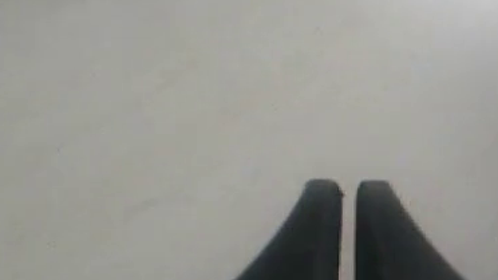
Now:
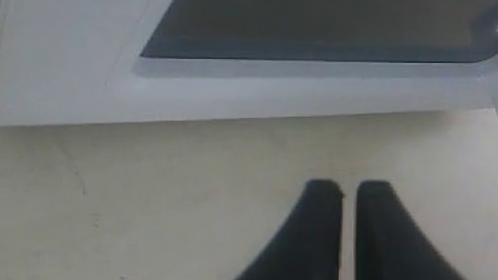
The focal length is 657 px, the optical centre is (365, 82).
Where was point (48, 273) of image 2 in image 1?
out of view
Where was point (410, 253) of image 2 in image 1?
on the gripper
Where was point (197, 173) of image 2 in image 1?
out of view
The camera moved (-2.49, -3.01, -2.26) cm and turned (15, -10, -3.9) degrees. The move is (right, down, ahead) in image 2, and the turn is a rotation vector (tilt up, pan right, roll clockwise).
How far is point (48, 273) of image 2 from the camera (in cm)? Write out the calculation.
In image 1: out of view, so can't triangulate
Estimated depth ≈ 33.0 cm
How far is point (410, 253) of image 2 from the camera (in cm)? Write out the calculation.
In image 1: it moves with the camera, so can't triangulate
Estimated depth ≈ 9.0 cm
